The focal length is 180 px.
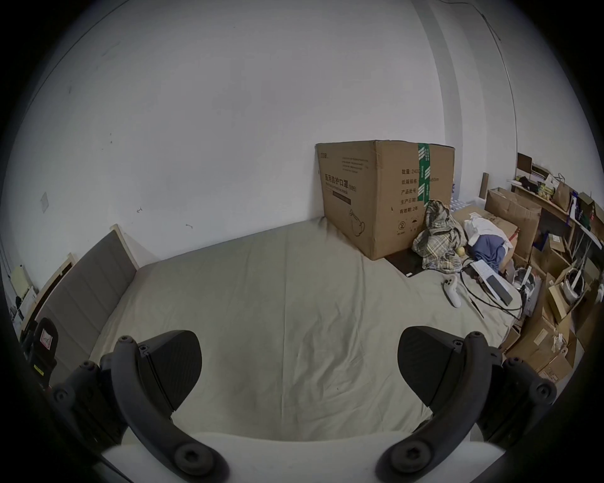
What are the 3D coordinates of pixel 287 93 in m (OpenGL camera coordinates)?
(-0.085, 0.882, -0.819)

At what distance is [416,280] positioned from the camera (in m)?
0.591

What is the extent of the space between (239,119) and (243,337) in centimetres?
107.4

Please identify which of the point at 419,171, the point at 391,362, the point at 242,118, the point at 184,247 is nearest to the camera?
the point at 391,362

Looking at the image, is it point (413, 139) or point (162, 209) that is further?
point (413, 139)

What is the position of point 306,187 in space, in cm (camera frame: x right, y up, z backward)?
(3.0, 35.6, -114.2)

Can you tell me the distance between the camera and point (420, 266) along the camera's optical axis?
65.2 cm

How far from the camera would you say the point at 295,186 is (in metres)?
1.118

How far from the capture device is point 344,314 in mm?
531

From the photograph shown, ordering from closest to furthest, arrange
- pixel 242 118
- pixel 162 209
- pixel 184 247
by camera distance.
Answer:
pixel 242 118 → pixel 162 209 → pixel 184 247

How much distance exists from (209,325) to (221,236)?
27.73 inches

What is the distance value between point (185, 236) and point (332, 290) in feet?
3.341

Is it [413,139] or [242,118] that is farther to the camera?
[413,139]

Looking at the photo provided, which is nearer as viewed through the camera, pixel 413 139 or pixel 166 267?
pixel 166 267

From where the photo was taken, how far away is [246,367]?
1.322ft

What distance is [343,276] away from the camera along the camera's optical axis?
0.687 metres

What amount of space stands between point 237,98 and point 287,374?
126.9 centimetres

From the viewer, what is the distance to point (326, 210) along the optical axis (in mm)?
1193

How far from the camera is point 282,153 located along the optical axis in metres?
0.997

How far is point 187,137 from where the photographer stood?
787mm

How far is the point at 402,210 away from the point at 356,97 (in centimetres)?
87.8

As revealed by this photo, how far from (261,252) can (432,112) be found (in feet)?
6.123

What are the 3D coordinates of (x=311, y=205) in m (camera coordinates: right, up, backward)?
(0.068, 0.251, -1.210)
